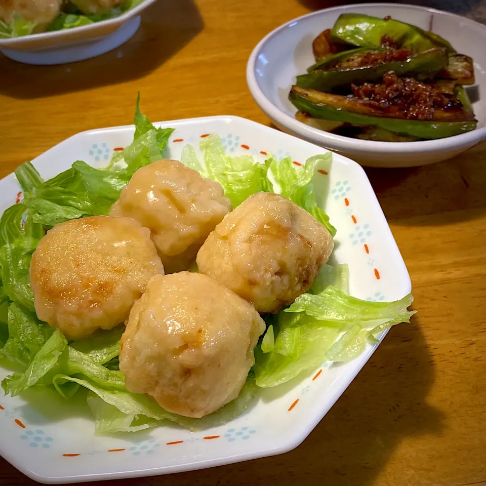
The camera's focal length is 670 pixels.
the green pepper slice @ (370, 118) distance to camera: 12.9 inches
estimated 3D distance, the green pepper slice @ (370, 118) to the fried shrimp ball @ (189, 343): 6.4 inches
dist the point at (339, 163) to the lettuce leaf @ (323, 332): 3.0 inches
foreground pick, the point at (165, 217) vs the fried shrimp ball @ (189, 343): the fried shrimp ball @ (189, 343)
